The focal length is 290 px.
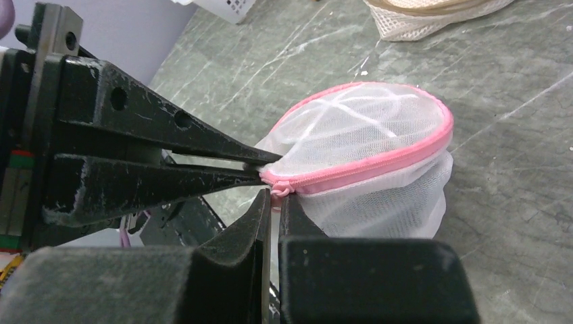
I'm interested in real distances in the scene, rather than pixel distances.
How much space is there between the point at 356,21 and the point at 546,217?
11.68 inches

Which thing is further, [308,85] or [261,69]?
[261,69]

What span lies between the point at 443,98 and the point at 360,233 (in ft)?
0.629

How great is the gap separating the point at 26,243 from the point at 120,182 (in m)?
0.030

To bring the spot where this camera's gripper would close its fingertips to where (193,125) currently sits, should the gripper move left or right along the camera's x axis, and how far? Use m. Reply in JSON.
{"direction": "left", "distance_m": 0.039}

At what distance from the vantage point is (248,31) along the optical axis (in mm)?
515

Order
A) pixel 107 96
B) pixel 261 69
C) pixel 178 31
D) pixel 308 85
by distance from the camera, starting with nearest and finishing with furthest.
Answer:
pixel 107 96
pixel 308 85
pixel 261 69
pixel 178 31

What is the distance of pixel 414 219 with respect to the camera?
166 millimetres

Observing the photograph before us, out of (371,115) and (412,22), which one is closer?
(371,115)

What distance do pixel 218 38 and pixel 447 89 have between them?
44.3 cm

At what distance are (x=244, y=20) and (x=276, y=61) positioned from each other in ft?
0.507

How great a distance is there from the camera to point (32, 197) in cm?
8.5

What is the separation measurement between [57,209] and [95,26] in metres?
0.673

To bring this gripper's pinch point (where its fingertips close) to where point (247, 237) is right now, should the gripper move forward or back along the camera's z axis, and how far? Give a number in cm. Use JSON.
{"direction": "back", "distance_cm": 6.4}

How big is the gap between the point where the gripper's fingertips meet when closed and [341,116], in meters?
0.058

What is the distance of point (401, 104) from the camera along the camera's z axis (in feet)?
0.539

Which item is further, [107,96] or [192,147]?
[192,147]

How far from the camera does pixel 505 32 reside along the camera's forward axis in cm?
26.9

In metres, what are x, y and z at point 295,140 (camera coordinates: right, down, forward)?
(0.002, -0.011, 0.162)

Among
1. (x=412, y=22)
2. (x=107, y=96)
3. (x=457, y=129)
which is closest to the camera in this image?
(x=107, y=96)

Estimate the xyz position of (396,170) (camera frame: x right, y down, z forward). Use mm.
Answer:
(52, 5, 145)

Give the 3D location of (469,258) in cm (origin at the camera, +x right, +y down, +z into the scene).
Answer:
(13.8, 7.6, 22.6)

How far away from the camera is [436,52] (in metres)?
0.301

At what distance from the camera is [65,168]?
0.087 metres

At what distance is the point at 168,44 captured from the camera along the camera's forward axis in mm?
687

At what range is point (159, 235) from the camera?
452mm

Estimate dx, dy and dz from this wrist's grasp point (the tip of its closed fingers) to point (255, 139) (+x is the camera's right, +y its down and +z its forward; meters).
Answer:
(-0.046, -0.048, 0.261)
